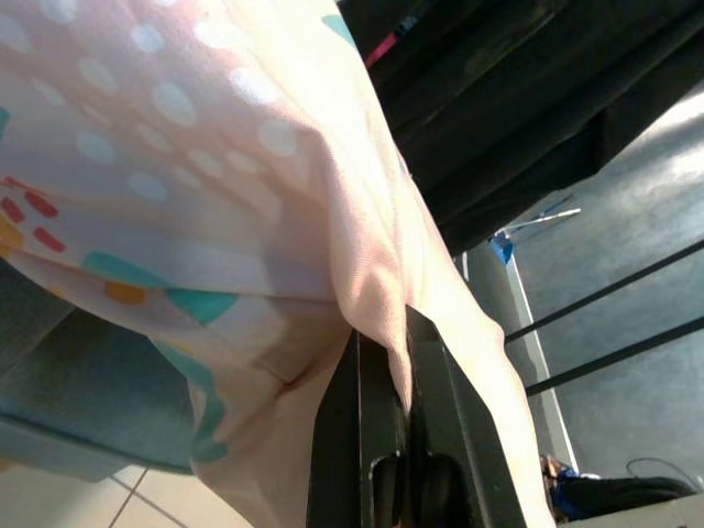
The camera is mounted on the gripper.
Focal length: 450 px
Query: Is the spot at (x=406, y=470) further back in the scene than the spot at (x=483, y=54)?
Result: No
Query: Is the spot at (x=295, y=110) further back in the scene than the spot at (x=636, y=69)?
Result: No
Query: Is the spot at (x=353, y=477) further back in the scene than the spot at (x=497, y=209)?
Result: No
